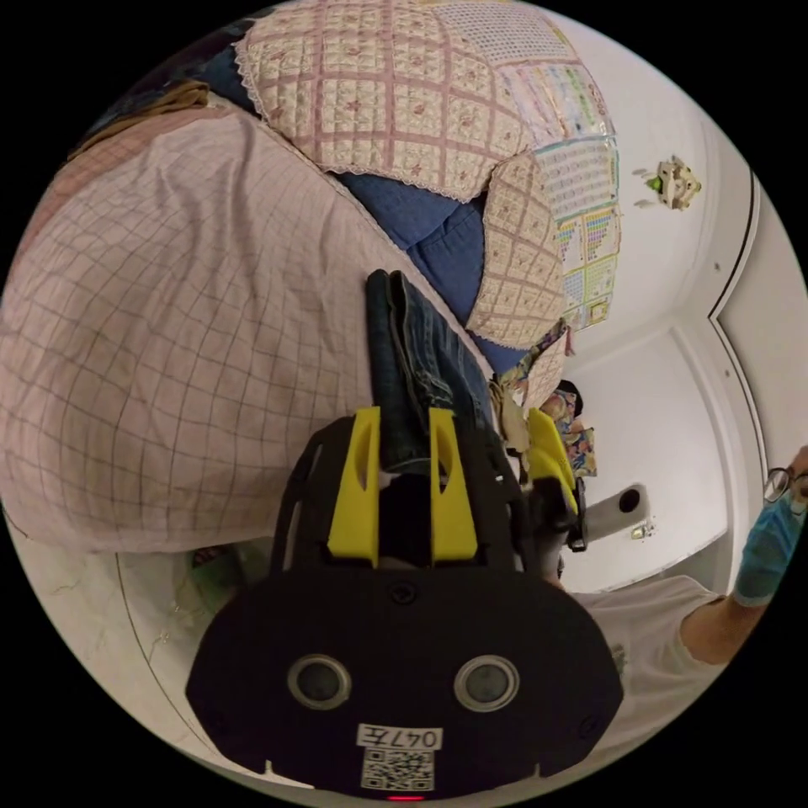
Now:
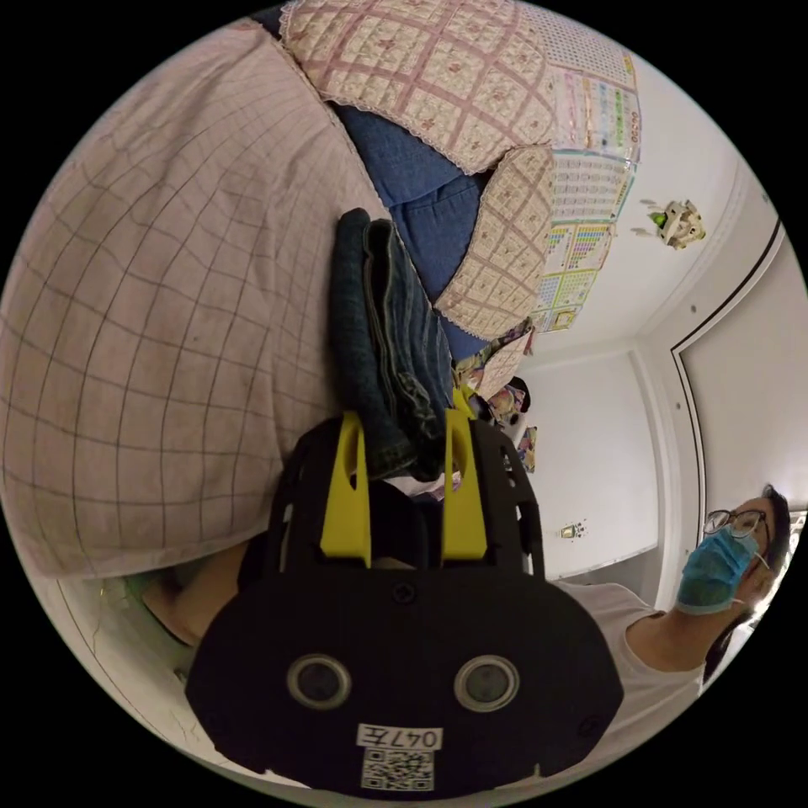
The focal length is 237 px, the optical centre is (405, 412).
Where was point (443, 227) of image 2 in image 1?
[457, 256]
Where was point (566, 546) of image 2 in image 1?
[637, 547]
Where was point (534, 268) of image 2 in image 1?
[551, 270]
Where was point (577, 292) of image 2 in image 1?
[604, 281]
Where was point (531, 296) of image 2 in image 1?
[557, 298]
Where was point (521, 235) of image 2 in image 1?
[529, 243]
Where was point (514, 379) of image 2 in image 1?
[562, 382]
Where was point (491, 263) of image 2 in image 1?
[508, 276]
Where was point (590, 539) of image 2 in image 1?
[661, 537]
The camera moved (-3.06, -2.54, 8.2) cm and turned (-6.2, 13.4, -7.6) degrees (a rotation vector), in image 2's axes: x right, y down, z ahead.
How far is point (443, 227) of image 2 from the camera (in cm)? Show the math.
In image 1: (457, 256)
Lens distortion: too large to triangulate
Depth by eye ≈ 65.7 cm
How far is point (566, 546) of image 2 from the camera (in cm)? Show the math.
In image 1: (637, 547)
Lens distortion: too large to triangulate
Depth by eye ≈ 263.6 cm
